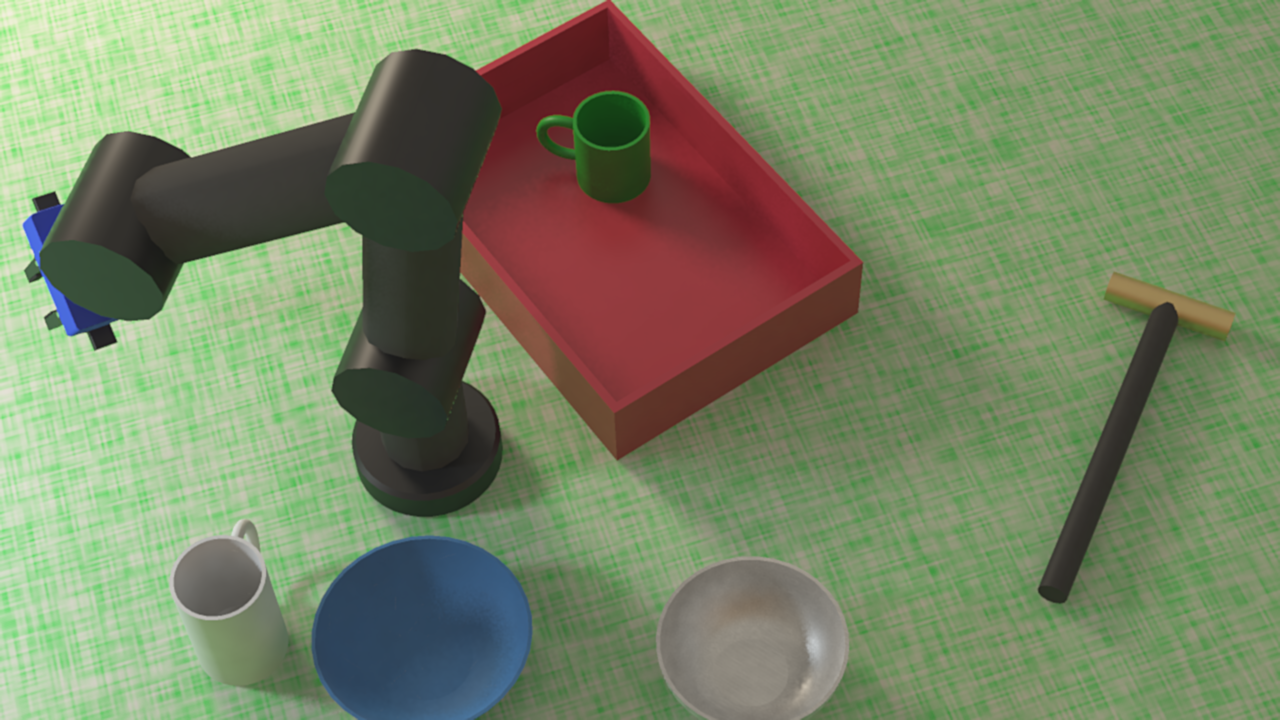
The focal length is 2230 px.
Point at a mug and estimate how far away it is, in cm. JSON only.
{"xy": [606, 145], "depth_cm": 207.3}
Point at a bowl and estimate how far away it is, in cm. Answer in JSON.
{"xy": [752, 642], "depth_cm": 178.6}
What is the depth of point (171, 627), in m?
1.810
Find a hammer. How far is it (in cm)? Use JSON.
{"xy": [1125, 415], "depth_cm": 187.3}
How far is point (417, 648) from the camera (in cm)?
179.0
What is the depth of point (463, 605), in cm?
180.4
